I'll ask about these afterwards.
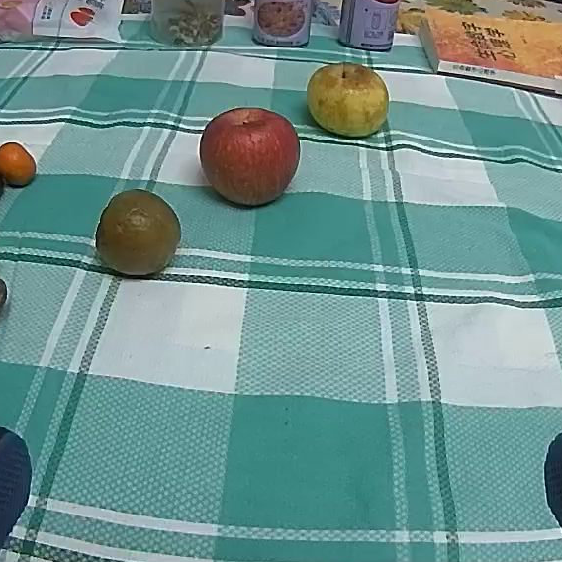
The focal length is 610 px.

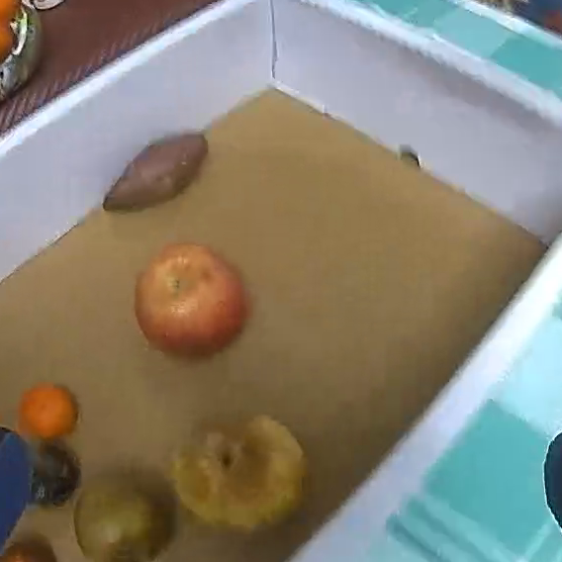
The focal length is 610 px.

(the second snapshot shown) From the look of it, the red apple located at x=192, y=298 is 341 mm from the camera.
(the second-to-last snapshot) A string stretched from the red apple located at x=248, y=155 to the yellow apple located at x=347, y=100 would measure 131 mm.
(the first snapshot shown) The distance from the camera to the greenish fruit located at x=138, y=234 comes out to 328 mm.
